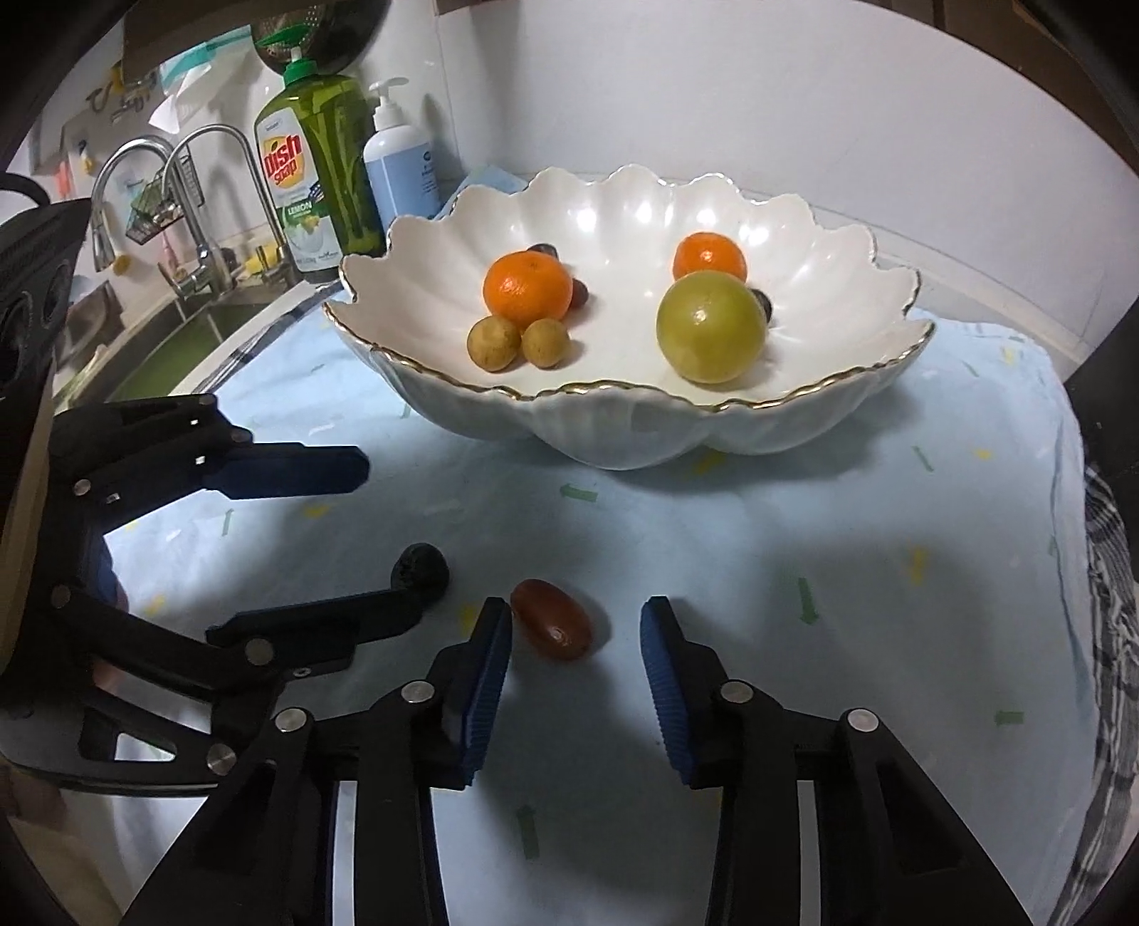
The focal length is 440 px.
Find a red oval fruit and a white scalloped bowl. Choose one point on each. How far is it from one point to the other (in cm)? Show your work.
Red oval fruit: at (552, 618), depth: about 12.5 cm
White scalloped bowl: at (620, 435), depth: about 11.1 cm
Offset across the image: about 5.5 cm
Depth offset = 12.5 - 11.1 = 1.4 cm
Distance = sqrt(offset across the image^2 + depth offset^2) = sqrt(5.5^2 + 1.4^2) = 5.7 cm
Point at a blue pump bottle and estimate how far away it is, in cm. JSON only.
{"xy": [401, 168], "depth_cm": 28.3}
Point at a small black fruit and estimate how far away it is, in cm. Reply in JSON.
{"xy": [426, 567], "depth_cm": 13.6}
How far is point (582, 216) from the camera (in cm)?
27.7
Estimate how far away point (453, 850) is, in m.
0.088
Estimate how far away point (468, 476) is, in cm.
17.3
